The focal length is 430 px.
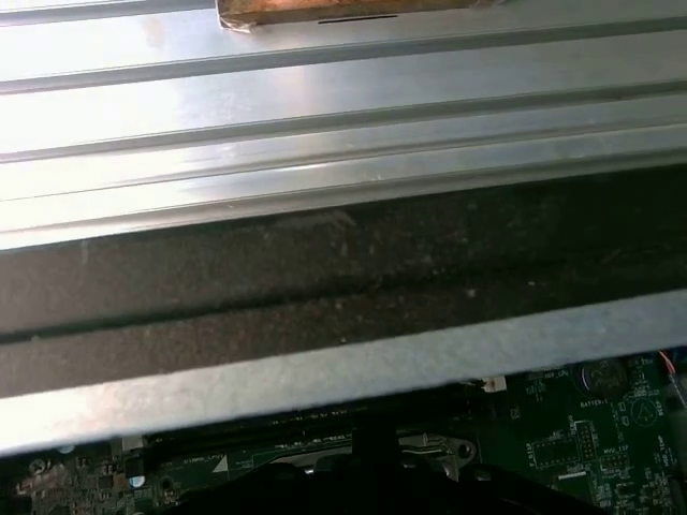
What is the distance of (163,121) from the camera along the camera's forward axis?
21.9cm

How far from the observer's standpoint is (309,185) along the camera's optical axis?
21.9 centimetres

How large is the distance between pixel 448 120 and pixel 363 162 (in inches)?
2.08

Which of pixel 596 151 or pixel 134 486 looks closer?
pixel 134 486

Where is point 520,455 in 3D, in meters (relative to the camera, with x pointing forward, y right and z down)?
(0.184, 0.077, 0.084)

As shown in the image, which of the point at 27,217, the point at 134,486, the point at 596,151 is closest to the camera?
the point at 134,486

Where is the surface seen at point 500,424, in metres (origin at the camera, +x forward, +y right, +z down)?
(0.185, 0.069, 0.071)

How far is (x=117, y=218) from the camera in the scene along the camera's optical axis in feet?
0.691

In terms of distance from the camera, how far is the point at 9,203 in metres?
0.209

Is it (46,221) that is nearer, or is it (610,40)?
(46,221)

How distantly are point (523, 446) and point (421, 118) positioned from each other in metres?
0.169

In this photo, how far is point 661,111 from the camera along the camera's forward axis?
23.7 centimetres

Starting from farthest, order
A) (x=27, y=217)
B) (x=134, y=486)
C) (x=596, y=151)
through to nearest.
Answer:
1. (x=596, y=151)
2. (x=27, y=217)
3. (x=134, y=486)

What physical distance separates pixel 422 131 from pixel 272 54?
3.58 inches

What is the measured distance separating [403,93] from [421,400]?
0.157 meters

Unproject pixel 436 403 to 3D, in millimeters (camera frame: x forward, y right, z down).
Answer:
(183, 40, 61)

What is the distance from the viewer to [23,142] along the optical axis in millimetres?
214

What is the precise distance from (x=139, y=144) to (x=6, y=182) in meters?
0.067

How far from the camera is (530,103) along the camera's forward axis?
23.3 cm

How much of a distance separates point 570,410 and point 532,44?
0.195 metres

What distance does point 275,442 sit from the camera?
17.8 cm

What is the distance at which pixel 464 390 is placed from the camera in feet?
0.603
